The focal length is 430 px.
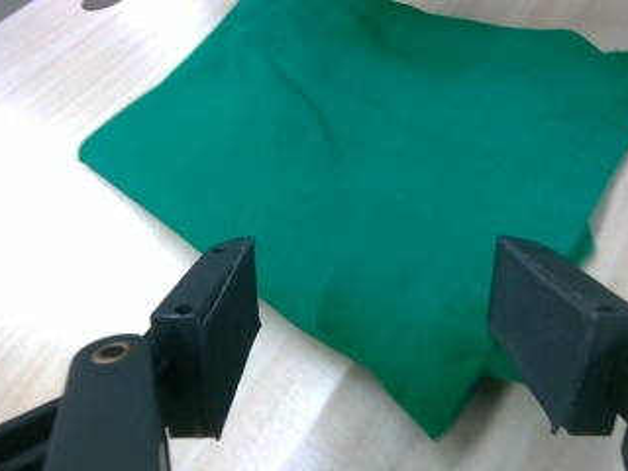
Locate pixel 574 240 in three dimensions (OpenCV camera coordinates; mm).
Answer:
(91, 2, 143)

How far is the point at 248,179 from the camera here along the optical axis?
19.7 centimetres

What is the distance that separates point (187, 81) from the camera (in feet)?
0.83

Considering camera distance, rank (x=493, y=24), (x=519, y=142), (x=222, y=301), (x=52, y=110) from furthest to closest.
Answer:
(x=52, y=110), (x=493, y=24), (x=519, y=142), (x=222, y=301)

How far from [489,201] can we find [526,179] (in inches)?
0.70

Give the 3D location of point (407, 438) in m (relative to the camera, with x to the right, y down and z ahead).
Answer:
(0.028, 0.060, 0.125)

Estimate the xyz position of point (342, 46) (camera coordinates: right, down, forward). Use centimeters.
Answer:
(1.6, -10.5, 23.5)

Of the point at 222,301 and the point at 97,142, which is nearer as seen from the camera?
the point at 222,301

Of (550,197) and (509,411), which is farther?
(550,197)

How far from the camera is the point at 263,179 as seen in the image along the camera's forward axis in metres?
0.19

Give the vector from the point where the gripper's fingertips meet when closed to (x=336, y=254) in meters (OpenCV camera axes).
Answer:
(-0.008, 0.000, 0.052)

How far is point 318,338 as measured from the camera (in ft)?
0.49

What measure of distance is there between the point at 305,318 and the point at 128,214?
0.11 m

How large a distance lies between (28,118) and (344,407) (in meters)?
0.27

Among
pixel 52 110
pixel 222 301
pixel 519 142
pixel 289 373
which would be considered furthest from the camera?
pixel 52 110

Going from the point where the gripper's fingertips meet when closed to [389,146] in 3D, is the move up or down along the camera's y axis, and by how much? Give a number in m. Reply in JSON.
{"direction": "up", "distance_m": 0.047}

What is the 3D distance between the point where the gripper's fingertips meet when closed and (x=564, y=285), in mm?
49

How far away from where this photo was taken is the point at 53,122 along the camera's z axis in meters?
0.27

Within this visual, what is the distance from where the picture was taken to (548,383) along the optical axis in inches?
2.96

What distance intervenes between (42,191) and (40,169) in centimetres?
2.0

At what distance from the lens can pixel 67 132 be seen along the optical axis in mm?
262

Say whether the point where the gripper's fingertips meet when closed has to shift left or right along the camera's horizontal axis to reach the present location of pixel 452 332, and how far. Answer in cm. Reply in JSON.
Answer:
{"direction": "right", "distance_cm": 2.9}

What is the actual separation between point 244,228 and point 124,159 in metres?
0.09

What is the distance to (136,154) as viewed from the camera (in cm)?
22.7

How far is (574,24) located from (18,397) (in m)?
0.30

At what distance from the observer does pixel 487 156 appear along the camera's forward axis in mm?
172

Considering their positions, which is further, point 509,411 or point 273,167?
point 273,167
